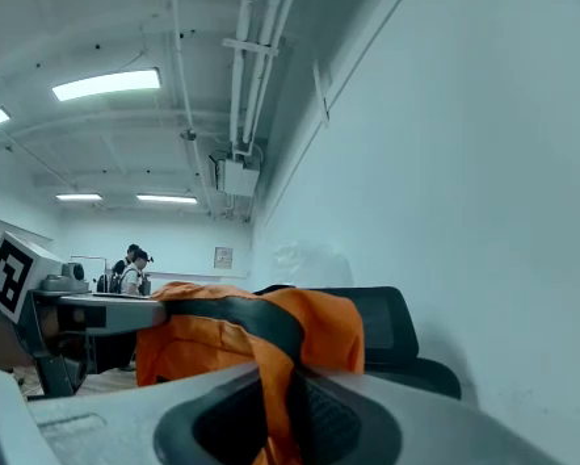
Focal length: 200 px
Distance of the surface at <316, 160> relative to the surface at <302, 281>, in cm? Leave out the unit. -> 86
The surface at <316, 160> vs the surface at <454, 281>: is the first one nearer the camera? (Y/N) -> N
Let me know the depth of the surface at <302, 281>. (Unit: cm) Leave out the unit. -> 75
What's the as-the-crow-flies distance from the surface at <416, 163> to the surface at <251, 101>, in cm? Leave out the unit. -> 174
If you measured straight from the surface at <231, 247> to the surface at <165, 149> with a ruler, what would you get, in cm? Leave out the unit. -> 284
Quick one: depth of the surface at <231, 247>, in cm? Leave out the unit. -> 510
Range to the surface at <416, 163>, in cm? Leave out the unit. -> 51
